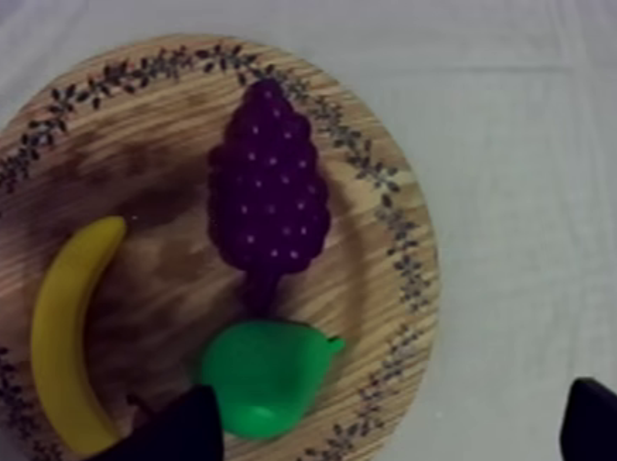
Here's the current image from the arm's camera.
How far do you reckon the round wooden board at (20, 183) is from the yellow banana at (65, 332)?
104mm
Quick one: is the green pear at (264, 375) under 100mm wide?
Yes
